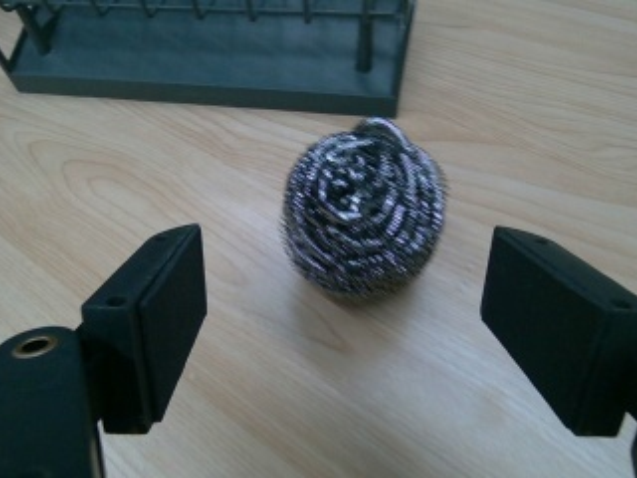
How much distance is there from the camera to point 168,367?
0.078m

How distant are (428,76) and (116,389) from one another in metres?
0.237

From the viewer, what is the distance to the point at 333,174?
0.135 metres

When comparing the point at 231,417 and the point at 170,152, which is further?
the point at 170,152

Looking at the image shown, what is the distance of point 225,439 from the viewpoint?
0.465 feet

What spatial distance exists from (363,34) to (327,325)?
5.57 inches

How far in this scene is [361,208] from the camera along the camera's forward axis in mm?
130

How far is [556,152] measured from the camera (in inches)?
8.31

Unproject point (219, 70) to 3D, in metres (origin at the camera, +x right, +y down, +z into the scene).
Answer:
(-0.054, -0.092, 0.235)

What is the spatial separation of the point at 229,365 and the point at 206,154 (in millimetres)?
112

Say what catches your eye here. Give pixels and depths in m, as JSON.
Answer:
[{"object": "steel scourer", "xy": [365, 208], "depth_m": 0.130}]

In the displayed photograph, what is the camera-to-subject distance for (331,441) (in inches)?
5.52

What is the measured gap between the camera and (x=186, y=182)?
20.9 centimetres

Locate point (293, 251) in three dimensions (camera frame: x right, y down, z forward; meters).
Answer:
(-0.008, 0.004, 0.141)

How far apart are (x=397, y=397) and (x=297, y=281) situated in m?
0.058

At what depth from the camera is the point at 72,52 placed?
0.248 metres

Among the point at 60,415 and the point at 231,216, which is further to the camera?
the point at 231,216

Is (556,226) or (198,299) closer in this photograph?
(198,299)
